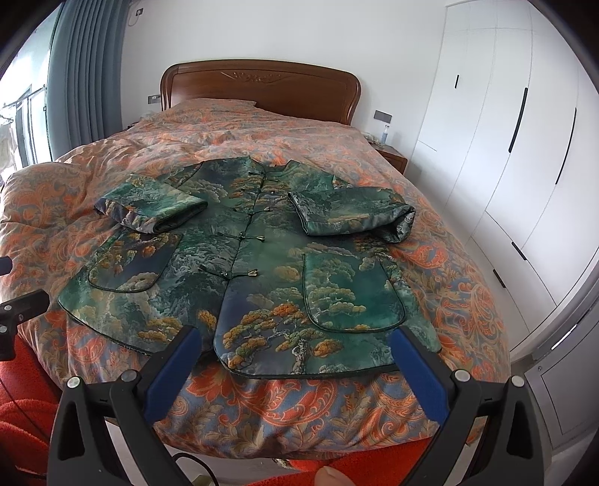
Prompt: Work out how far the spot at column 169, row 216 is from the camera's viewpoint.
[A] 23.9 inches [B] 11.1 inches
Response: B

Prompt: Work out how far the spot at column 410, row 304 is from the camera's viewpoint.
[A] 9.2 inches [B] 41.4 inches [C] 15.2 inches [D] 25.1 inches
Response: A

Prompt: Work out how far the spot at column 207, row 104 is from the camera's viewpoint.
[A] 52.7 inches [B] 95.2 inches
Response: A

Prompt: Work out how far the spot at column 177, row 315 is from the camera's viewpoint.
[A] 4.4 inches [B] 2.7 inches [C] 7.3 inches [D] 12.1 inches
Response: C

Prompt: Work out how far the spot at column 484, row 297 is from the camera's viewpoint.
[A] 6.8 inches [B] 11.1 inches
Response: B

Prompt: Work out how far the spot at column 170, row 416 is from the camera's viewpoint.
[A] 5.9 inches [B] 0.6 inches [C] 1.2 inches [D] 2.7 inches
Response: A

